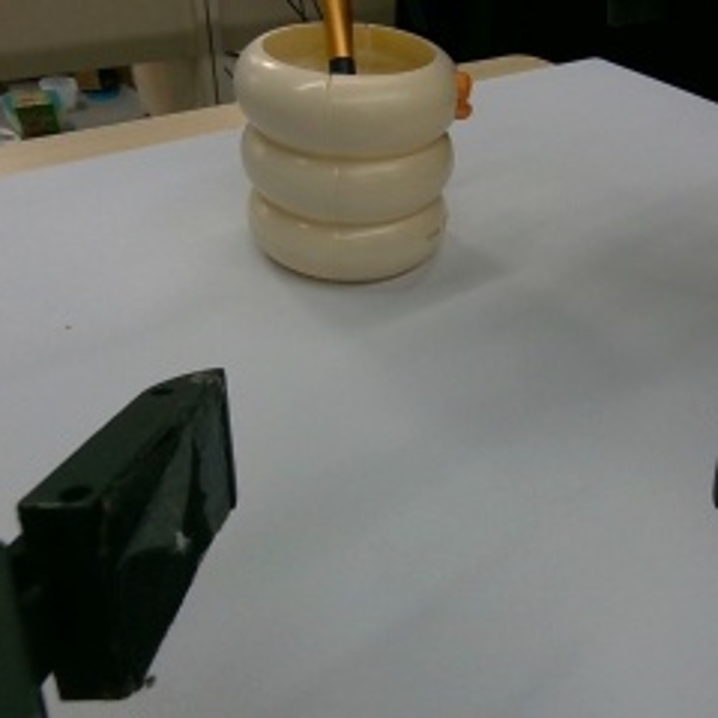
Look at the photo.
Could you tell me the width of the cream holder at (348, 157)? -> 9.5 centimeters
